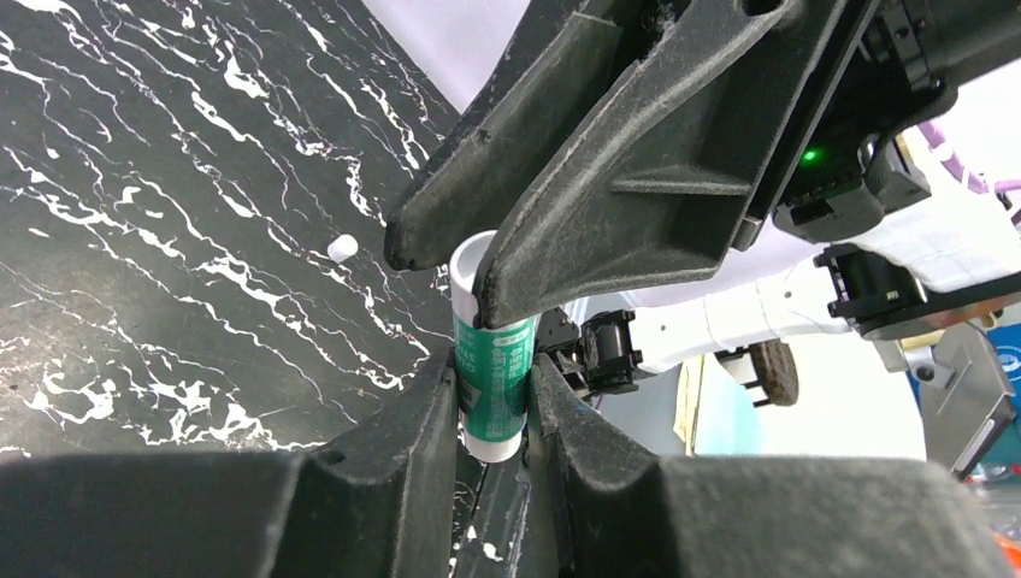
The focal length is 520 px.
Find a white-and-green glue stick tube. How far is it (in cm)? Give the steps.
Position in the image: (494, 349)
Opposite edges: (455, 349), (534, 343)
Size in the image = sqrt((534 - 455)**2 + (349 - 343)**2) = 79 px
Real size ~ 1.8 cm
Depth = focal length * real size / size in the image = 520 * 1.8 / 79 = 11.8 cm
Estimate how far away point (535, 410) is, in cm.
9.7
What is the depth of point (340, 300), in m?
0.479
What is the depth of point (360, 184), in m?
0.542
